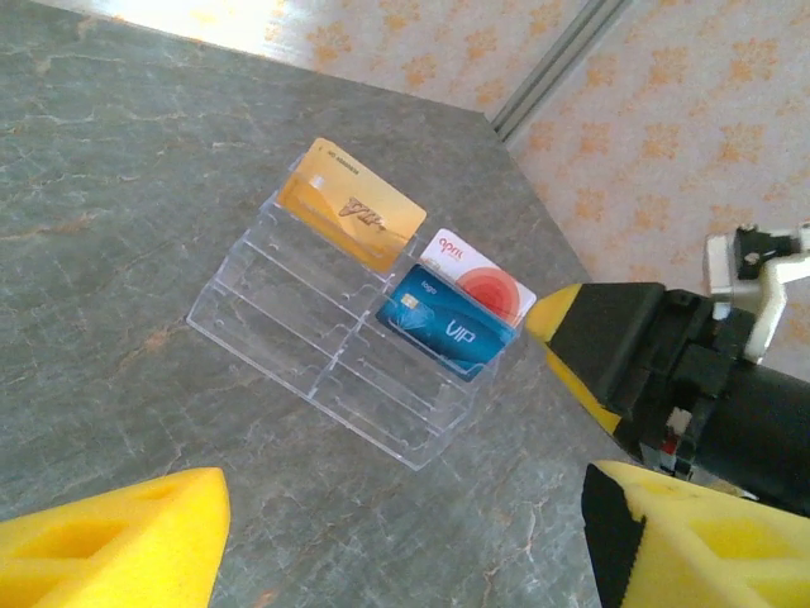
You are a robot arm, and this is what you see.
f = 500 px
How about the gold card at (330, 190), does it exceed 80 millimeters across? (Y/N)

N.

From this vantage point, how far off is the holder? Measure in millimeters.

389 millimeters.

Sanity check: how long is the blue card at (446, 323) really? Measure in millimeters.

87 millimeters.

Estimate the blue card at (446, 323)'s real width, not how big it looks in the image. Measure in millimeters.

53 millimeters.

Give me the range from the camera to the blue card at (446, 323). Measure in millimeters.

357 millimeters.

What size is the gold card at (330, 190) along its longest edge? Measure in millimeters.

91 millimeters.

